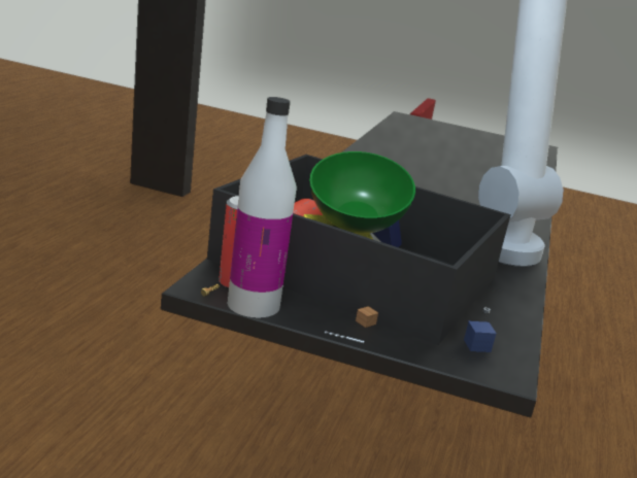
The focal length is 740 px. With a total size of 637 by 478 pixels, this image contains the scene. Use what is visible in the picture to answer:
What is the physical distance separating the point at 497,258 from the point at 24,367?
177.4cm

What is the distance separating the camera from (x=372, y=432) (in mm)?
2380

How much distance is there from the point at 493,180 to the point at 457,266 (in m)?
0.396

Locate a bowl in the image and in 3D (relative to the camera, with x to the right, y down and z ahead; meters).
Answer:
(361, 191), at (0.072, -0.080, 1.239)

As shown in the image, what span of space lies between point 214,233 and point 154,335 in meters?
1.661

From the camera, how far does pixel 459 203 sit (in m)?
1.284

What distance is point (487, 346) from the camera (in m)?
1.045

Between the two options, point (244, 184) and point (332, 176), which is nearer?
point (244, 184)

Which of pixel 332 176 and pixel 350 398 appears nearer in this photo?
pixel 332 176

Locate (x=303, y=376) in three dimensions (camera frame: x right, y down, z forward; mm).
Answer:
(-52, 487, 2624)

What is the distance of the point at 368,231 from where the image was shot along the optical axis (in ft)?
3.733

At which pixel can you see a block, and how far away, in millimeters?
[479, 336], 1036 millimeters

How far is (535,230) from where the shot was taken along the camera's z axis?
156.5cm

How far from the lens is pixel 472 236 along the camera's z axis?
4.229 feet

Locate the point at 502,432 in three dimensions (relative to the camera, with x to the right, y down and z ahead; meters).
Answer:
(0.621, 0.652, 2.478)

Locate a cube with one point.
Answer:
(366, 316)

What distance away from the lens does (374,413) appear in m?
2.476

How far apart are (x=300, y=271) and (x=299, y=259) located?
0.020 m

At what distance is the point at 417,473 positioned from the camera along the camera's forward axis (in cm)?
222.2

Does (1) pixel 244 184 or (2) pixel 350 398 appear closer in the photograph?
(1) pixel 244 184

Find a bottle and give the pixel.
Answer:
(263, 220)
